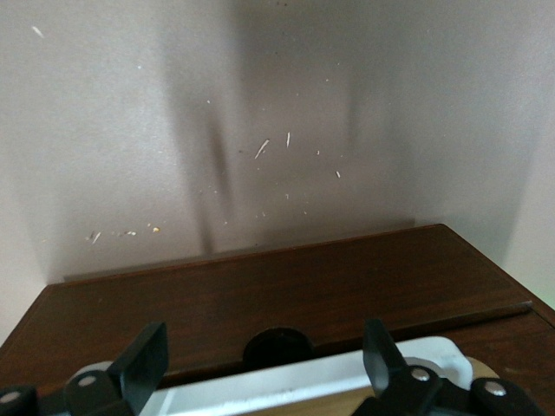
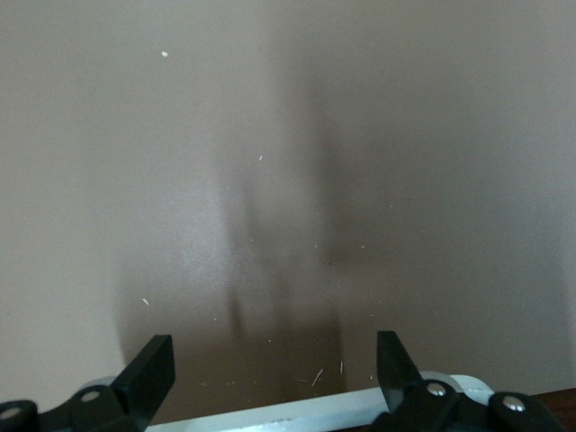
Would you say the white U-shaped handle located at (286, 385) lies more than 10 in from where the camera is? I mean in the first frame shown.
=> no
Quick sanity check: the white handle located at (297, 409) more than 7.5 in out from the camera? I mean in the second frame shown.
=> no
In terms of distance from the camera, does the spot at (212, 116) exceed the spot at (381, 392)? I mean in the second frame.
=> yes
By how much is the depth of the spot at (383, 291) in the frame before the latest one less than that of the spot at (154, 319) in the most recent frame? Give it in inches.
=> 2.0 in
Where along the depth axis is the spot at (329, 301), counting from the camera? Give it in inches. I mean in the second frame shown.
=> 10.8 in
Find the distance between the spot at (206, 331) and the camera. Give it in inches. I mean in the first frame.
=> 8.0 in
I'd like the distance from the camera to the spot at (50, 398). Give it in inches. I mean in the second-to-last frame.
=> 4.2 in
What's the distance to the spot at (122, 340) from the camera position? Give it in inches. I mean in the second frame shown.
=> 10.8 in
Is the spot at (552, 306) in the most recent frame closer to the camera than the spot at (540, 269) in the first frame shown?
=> yes
